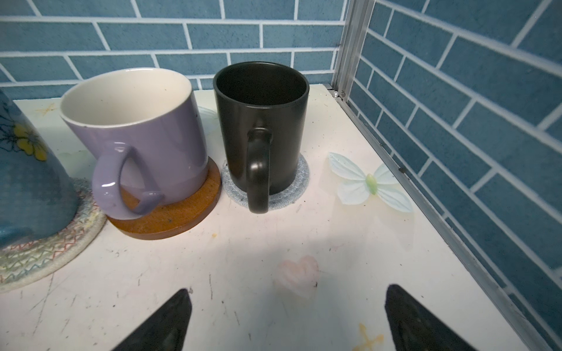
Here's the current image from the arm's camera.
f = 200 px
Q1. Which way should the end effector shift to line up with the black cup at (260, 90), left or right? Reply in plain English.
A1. With respect to the fingers, the black cup at (260, 90) is located on the left.

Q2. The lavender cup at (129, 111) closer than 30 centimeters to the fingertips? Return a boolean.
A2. true

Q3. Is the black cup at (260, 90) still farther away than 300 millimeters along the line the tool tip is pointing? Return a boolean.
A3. false

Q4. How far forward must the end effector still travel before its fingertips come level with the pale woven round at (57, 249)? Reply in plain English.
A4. The approach depth from the fingertips to the pale woven round at (57, 249) is about 6.2 centimeters.

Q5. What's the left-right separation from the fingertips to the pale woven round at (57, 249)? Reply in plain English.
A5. Lining my fingers up with the pale woven round at (57, 249) takes a sideways move of 19.3 centimeters left.

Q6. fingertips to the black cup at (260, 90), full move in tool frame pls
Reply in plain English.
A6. In the gripper frame, the offset from the fingertips to the black cup at (260, 90) is 2.6 centimeters left, 7.5 centimeters up and 16.5 centimeters forward.

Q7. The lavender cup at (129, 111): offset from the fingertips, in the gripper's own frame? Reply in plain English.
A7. Measured from the fingertips in the tool frame, the lavender cup at (129, 111) lies 14.6 centimeters left, 6.1 centimeters up and 12.9 centimeters forward.

